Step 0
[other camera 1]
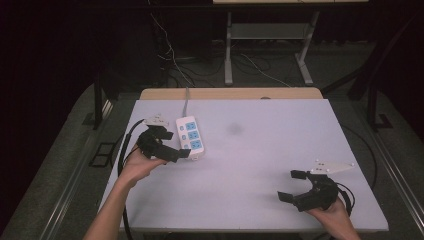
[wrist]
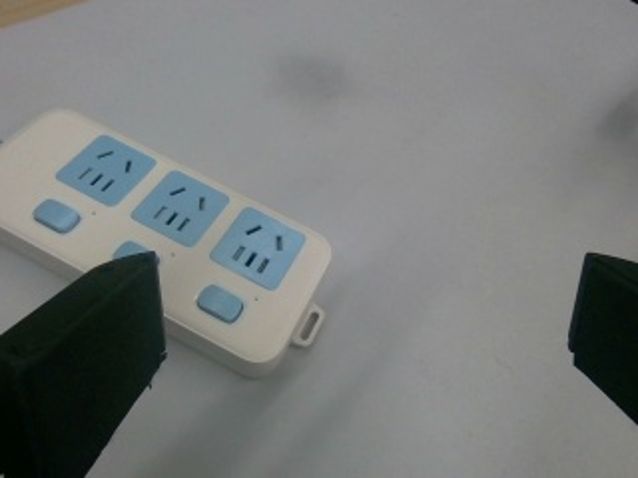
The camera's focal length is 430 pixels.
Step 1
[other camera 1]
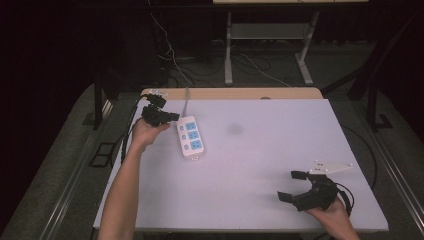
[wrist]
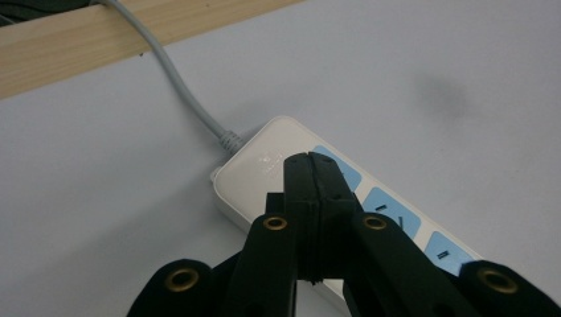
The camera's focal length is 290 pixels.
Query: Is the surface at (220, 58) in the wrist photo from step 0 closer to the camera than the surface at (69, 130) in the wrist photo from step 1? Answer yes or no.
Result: no
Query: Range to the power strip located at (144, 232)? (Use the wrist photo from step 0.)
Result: approximately 19.5 cm
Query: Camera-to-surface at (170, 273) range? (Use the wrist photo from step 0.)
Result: approximately 18.7 cm
